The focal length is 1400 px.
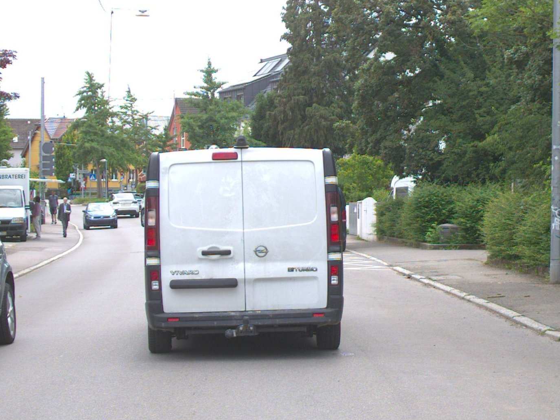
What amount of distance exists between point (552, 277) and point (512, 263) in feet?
12.7

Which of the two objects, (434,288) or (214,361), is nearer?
(214,361)

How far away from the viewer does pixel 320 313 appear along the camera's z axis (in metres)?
12.4

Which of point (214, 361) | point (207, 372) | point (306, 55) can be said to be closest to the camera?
point (207, 372)

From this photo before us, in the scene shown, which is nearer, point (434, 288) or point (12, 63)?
point (434, 288)

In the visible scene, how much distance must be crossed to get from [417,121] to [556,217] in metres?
18.2

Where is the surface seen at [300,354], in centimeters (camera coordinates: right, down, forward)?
(20, 137, 1337)

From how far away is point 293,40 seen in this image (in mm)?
75187

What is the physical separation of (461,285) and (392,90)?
20.2 m

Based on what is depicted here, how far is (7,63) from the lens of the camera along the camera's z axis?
106 feet

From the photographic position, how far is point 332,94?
242 feet

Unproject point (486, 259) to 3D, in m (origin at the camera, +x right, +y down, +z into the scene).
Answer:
(4.79, 1.14, 32.42)

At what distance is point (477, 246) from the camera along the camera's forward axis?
37723mm

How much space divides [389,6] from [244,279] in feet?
103

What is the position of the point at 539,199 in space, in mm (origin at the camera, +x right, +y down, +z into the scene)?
(5097, -199, 27420)

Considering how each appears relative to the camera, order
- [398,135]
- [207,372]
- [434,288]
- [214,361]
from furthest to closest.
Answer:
[398,135] → [434,288] → [214,361] → [207,372]

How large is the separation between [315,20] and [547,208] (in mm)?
47239

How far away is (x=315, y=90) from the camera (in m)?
73.5

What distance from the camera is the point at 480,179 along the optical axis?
40.1 metres

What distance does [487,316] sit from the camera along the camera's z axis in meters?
18.4

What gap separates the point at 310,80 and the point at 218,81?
5.38 meters

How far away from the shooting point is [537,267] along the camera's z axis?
26.9m
